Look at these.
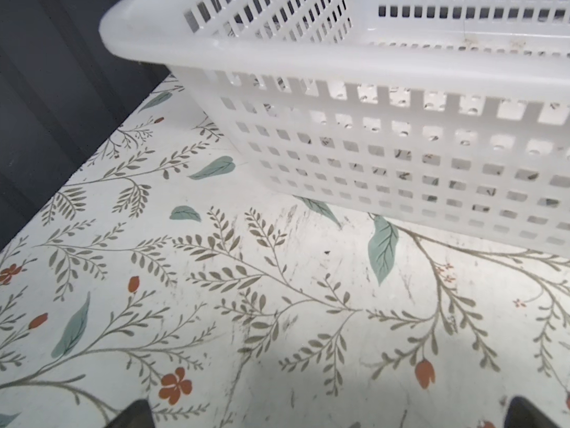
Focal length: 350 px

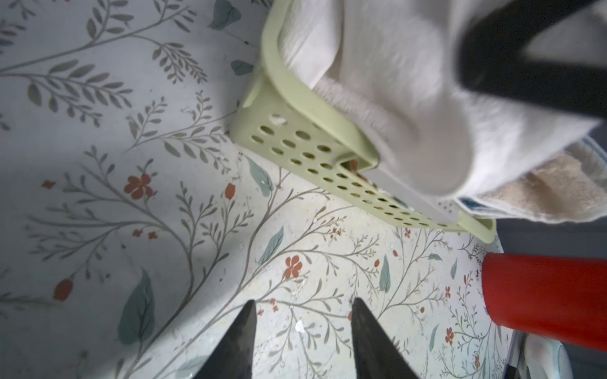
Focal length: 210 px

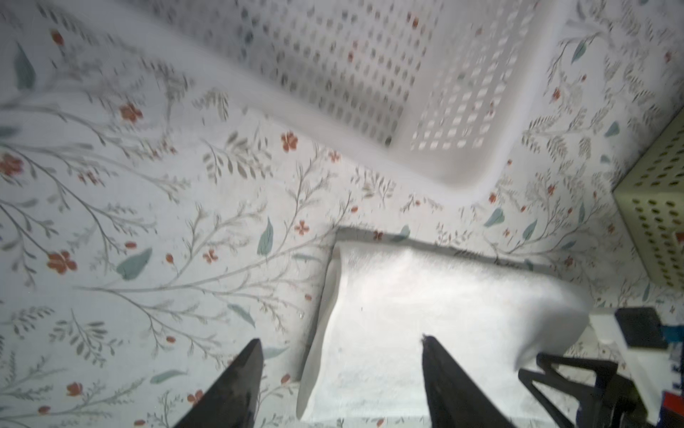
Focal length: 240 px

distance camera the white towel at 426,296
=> 0.282 m.
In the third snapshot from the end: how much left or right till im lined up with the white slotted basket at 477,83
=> Right by 0.038 m.
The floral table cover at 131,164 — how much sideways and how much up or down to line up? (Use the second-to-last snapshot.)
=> Left by 0.091 m / up by 0.048 m.
